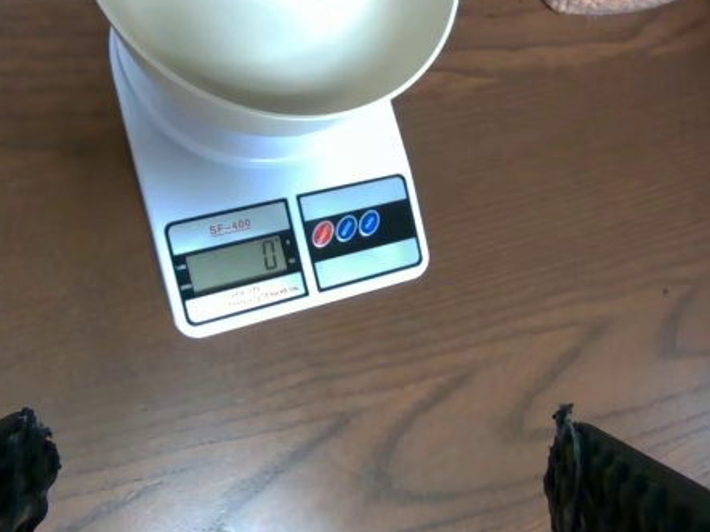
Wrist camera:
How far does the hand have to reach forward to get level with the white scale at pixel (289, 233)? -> 19.6cm
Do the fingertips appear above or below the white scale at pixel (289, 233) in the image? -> Below
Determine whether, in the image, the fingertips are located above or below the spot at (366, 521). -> Above
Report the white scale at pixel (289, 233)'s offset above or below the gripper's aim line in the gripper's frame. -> 3.8cm down
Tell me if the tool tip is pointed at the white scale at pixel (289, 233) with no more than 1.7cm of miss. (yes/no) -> No
